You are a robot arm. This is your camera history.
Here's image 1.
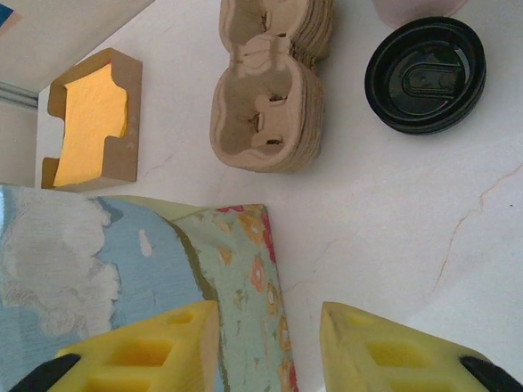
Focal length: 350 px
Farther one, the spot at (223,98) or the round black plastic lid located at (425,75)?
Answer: spot at (223,98)
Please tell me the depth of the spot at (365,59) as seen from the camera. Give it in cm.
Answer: 35.0
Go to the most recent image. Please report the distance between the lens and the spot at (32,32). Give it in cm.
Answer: 66.9
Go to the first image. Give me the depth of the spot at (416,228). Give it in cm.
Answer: 30.5
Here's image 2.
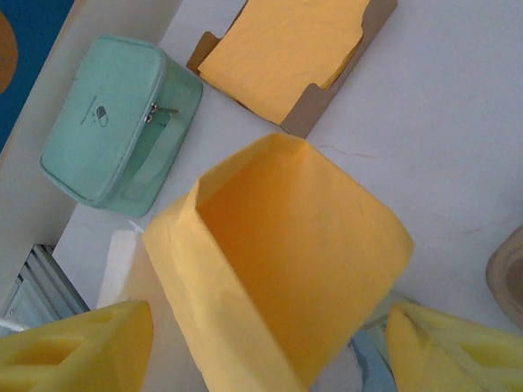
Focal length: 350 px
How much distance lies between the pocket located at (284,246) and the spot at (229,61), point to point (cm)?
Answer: 44.0
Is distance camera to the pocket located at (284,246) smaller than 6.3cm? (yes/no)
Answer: No
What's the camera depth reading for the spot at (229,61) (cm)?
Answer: 50.0
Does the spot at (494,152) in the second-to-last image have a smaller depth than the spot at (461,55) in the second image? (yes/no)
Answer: Yes
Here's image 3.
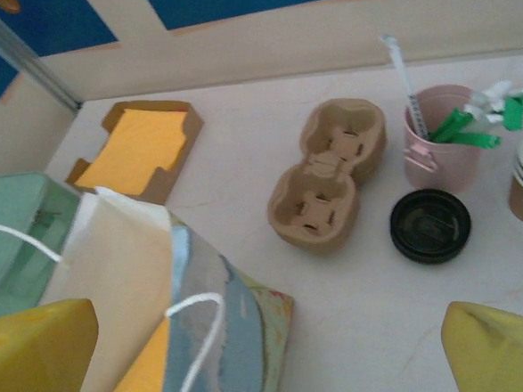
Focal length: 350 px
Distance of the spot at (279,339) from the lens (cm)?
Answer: 39.3
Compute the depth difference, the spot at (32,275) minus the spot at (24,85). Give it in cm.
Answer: -23.5
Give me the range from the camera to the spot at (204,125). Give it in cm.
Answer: 70.6
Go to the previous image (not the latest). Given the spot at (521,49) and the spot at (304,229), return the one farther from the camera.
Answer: spot at (521,49)
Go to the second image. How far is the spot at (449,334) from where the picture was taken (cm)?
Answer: 7.2
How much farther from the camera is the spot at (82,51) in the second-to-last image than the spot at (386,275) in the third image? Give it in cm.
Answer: 17.9
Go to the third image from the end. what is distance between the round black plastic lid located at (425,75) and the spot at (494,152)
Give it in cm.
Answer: 8.4
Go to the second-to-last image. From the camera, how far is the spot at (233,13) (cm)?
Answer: 56.0
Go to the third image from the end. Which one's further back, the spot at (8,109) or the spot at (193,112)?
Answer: spot at (8,109)
